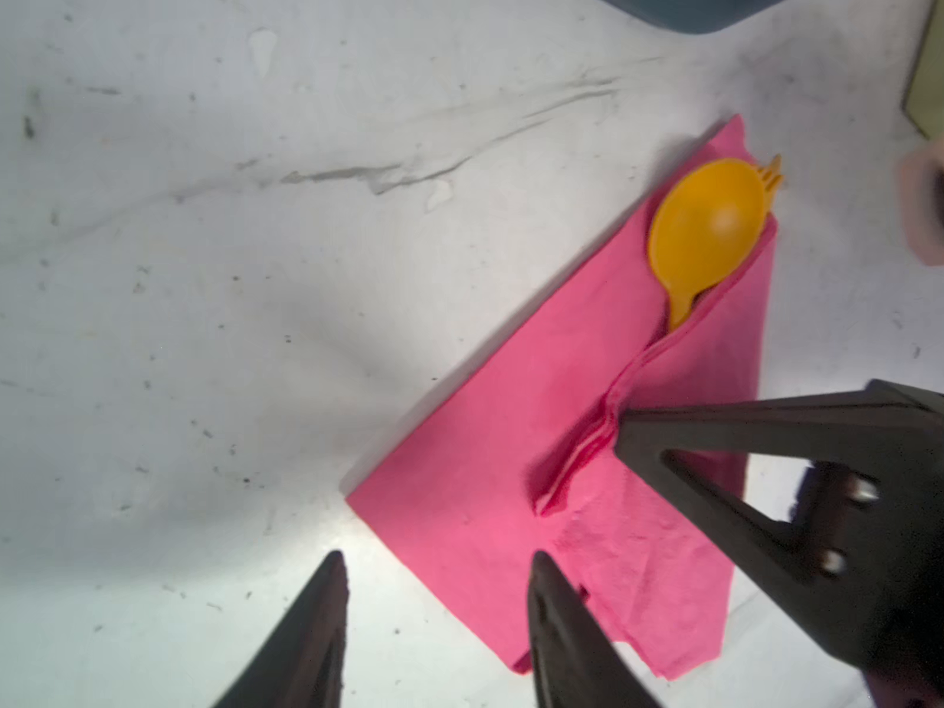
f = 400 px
With respect to the fingers, the spoon at pixel (713,212) is located on the right.
The thin pink paper napkin at pixel (504,480) is positioned to the gripper's right.
The gripper's remaining advance to be level with the spoon at pixel (713,212) is 8.5 cm.
